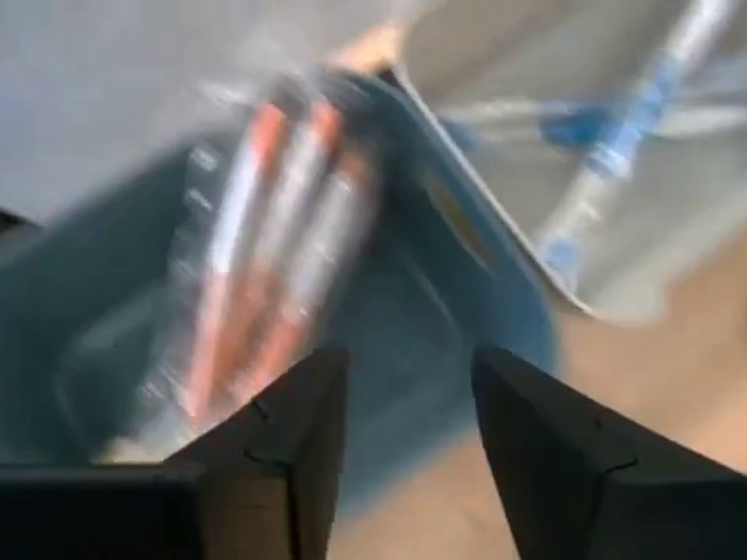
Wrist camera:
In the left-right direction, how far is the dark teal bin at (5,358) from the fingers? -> left by 14.8 cm
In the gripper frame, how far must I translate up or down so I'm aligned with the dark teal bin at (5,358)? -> down by 3.7 cm
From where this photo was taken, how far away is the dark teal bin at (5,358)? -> ~19.1 cm
